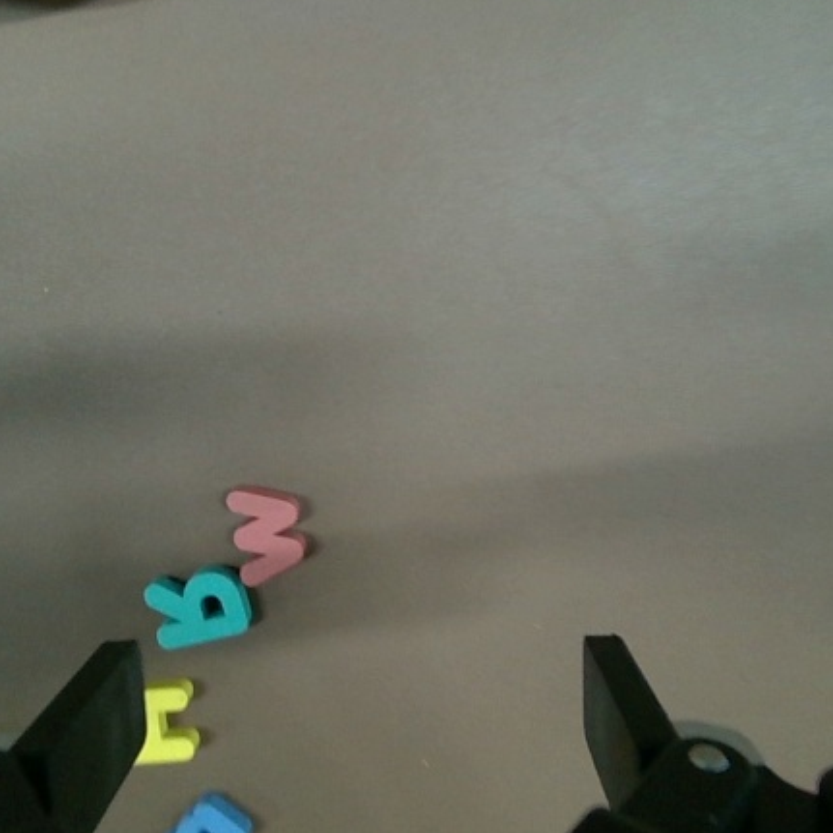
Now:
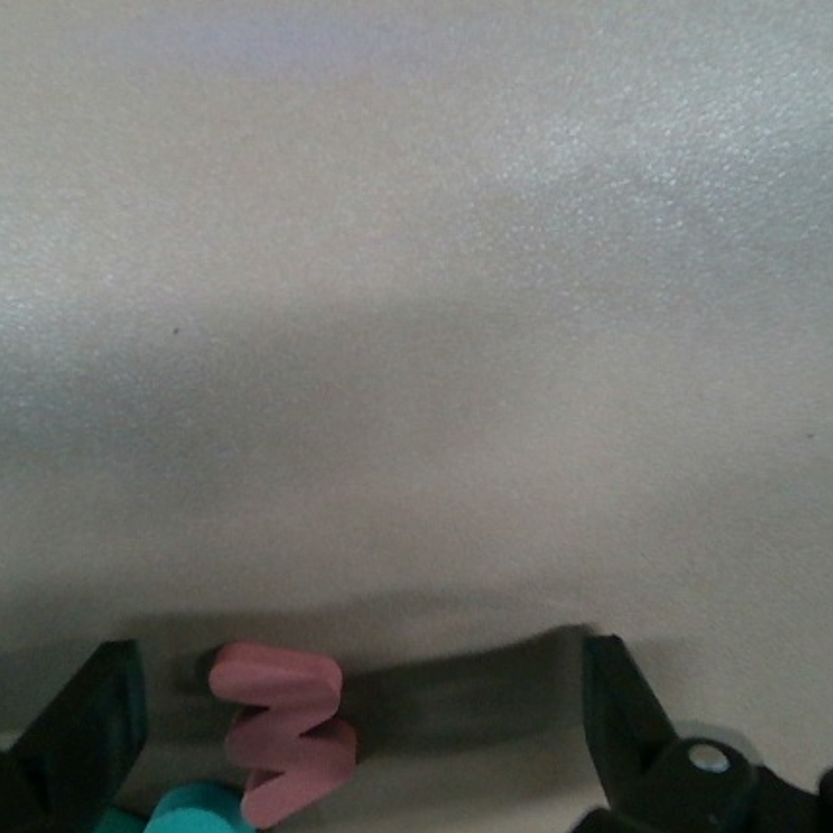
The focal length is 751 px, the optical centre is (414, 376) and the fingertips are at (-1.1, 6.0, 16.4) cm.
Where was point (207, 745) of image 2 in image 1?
[222, 542]
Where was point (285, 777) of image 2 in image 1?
[265, 558]
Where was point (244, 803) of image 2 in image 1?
[242, 571]
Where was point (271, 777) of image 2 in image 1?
[258, 557]
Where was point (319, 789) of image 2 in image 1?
[285, 565]
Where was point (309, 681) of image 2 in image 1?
[280, 506]
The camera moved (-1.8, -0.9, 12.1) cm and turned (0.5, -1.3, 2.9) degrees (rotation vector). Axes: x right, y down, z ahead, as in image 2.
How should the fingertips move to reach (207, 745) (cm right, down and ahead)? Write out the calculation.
Match in image 1: (222, 542)
Lens distortion: small
With the camera's turn undone = (222, 542) rotated by (-0.5, 1.3, -2.9) degrees = (248, 557)
Shift in y = 557 - 745 = -188 px
Pixels from centre = 557 - 376 = 181 px
Depth = (focal length * move down - pixels from centre * move ahead) / shift = (751 * (-0.9) - 181 * 12.1) / (-188) = (-675.9 - 2190.1) / (-188) = -2866 / (-188) = 15.2 cm
Right of the camera = (x - centre x) * depth / focal length = (207 - 414) * 15.2 / 751 = -4.2 cm
Down from the camera = (y - centre y) * depth / focal length = (745 - 376) * 15.2 / 751 = 7.5 cm
From the fingertips = (right, down, depth) - fingertips = (-4.2, 7.5, 15.2) - (-1.1, 6.0, 16.4) = (-3.1, 1.5, -1.2) cm
If I closed now, would that point be between the fingertips? maybe
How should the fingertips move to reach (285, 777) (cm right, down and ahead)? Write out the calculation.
Match in image 1: (265, 558)
Lens distortion: small
With the camera's turn undone = (265, 558) rotated by (-0.5, 1.3, -2.9) degrees = (292, 571)
Shift in y = 571 - 777 = -206 px
Pixels from centre = 571 - 376 = 195 px
Depth = (focal length * move down - pixels from centre * move ahead) / shift = (751 * (-0.9) - 195 * 12.1) / (-206) = (-675.9 - 2359.5) / (-206) = -3035.4 / (-206) = 14.7 cm
Right of the camera = (x - centre x) * depth / focal length = (285 - 414) * 14.7 / 751 = -2.5 cm
Down from the camera = (y - centre y) * depth / focal length = (777 - 376) * 14.7 / 751 = 7.8 cm
From the fingertips = (right, down, depth) - fingertips = (-2.5, 7.8, 14.7) - (-1.1, 6.0, 16.4) = (-1.4, 1.8, -1.7) cm
If I closed now, would that point be between the fingertips? no
